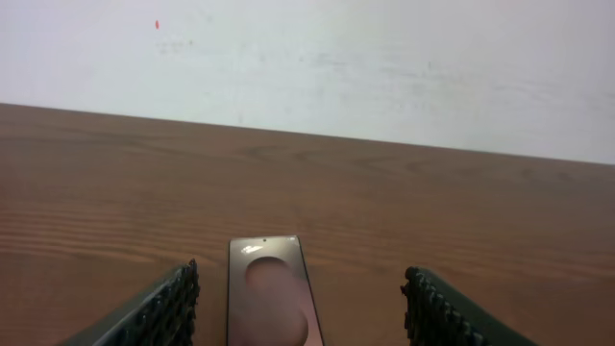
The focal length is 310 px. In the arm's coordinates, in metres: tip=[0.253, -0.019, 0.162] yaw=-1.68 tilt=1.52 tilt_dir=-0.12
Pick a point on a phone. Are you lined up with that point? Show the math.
Phone: at (272, 317)
Spot straight below the gripper: below the picture
Error right in the picture ≈ -0.008 m
Error up in the picture ≈ 0.103 m
Picture right, in the arm's axes = (cos(yaw), sin(yaw)) = (cos(-1.68), sin(-1.68)) = (-0.109, -0.994)
Picture up, in the arm's axes = (-sin(yaw), cos(yaw)) = (0.994, -0.109)
Move = error right · picture right + error up · picture up = -0.008 · (-0.109, -0.994) + 0.103 · (0.994, -0.109) = (0.103, -0.003) m
Target = tip + move = (0.253, -0.019) + (0.103, -0.003) = (0.356, -0.022) m
Distance to move = √(0.103² + (-0.003)²) = 0.103 m
Lined up (within 0.02 m)? 0.103 ≥ 0.02, so no
